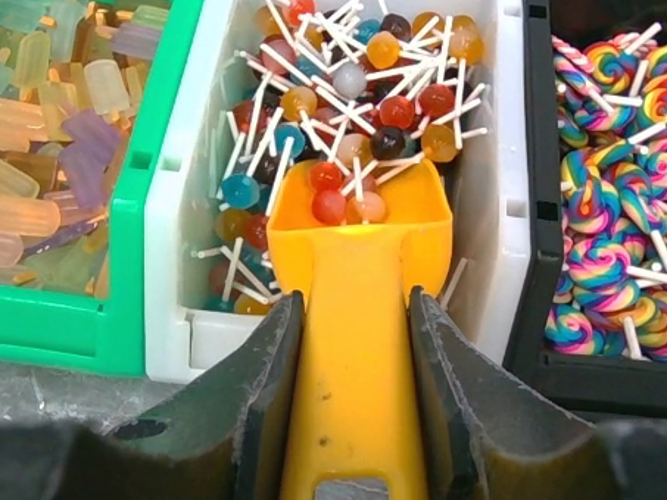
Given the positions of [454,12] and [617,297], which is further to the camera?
[454,12]

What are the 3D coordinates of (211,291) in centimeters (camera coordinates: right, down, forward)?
(-4.6, 1.6, 24.4)

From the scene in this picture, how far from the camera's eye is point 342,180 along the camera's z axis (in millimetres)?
230

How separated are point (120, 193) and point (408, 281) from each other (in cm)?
9.2

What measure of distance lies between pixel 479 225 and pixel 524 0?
93mm

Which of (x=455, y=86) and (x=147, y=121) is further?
(x=455, y=86)

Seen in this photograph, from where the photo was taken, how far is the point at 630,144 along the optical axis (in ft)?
0.822

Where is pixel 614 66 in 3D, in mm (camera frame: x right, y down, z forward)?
(125, -81, 274)

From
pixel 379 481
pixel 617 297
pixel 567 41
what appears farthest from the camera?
pixel 567 41

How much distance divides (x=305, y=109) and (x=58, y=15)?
127mm

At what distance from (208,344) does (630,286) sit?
158mm

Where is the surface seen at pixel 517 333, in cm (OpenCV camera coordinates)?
(6.1, 2.7, 20.7)

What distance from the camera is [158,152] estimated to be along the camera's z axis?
0.672ft

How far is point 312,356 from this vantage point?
0.385 feet

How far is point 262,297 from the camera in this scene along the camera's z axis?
235 mm

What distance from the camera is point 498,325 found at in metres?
0.207

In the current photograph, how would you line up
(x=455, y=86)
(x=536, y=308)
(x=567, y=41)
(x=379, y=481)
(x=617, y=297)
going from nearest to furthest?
(x=379, y=481)
(x=536, y=308)
(x=617, y=297)
(x=455, y=86)
(x=567, y=41)

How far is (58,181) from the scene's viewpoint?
265 mm

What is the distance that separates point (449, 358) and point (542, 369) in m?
0.125

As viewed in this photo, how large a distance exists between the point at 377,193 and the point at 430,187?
0.022m

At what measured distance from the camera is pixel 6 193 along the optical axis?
10.22 inches

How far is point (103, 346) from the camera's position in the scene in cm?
21.8

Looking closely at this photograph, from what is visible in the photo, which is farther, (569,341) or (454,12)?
(454,12)
